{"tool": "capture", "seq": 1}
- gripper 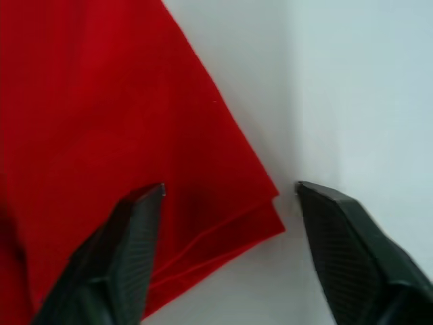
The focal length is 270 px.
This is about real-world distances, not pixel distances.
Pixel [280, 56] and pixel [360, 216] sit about 6.6 cm from each other.
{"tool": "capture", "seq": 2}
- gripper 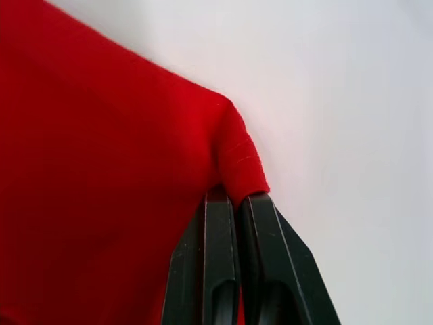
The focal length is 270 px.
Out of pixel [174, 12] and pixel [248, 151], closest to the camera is pixel [248, 151].
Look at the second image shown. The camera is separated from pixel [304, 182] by 12.4 cm.
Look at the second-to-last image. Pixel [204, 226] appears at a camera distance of 9.4 cm.
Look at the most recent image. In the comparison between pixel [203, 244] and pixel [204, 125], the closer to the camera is pixel [203, 244].
